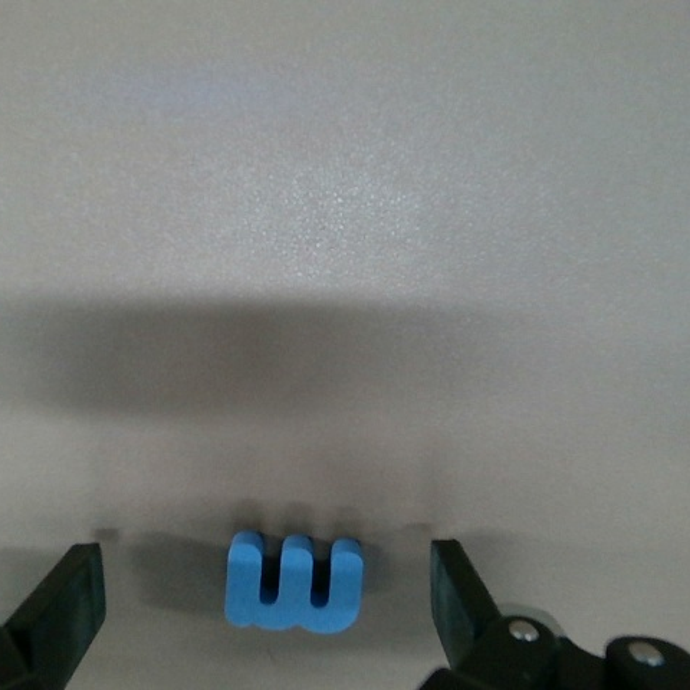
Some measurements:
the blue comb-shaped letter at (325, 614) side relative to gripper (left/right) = Right.
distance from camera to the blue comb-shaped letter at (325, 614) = 0.146 m.
